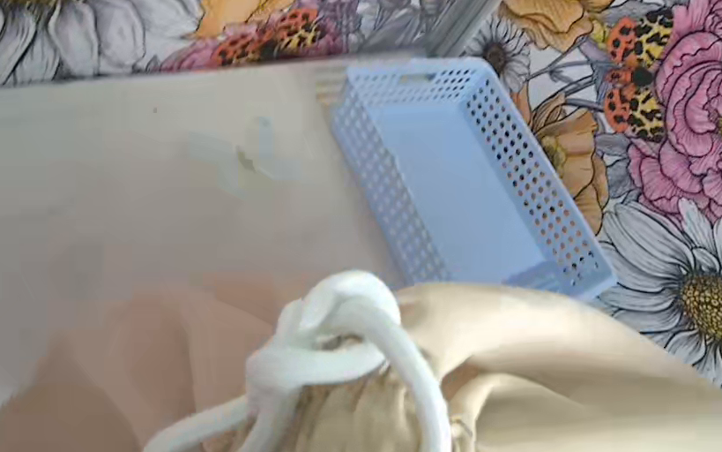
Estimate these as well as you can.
The distance between the lens and the spot at (420, 413) is 8 centimeters.
Relative to the spot at (389, 241), the spot at (315, 51) is further back by 13 centimeters.
The distance from the camera to the spot at (518, 15) comes out to 83 centimeters.
The spot at (696, 302) appears at a camera distance of 73 centimeters.
The camera sees the spot at (472, 69) at a depth of 80 centimeters.
The estimated depth of the spot at (656, 301) from the camera is 78 centimeters.
